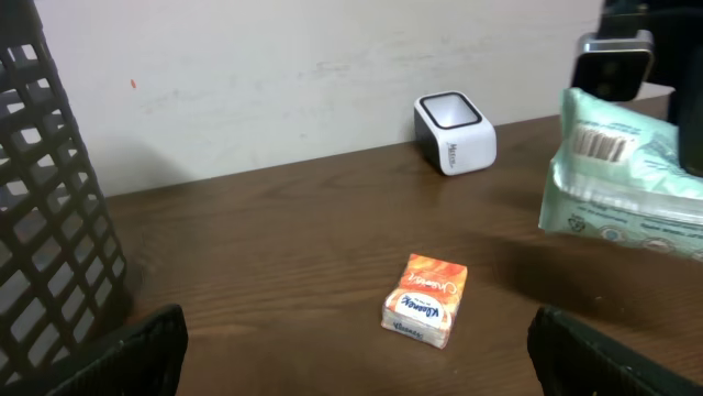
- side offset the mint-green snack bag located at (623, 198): right: 139 millimeters
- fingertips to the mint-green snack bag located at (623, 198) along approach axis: 92 millimeters
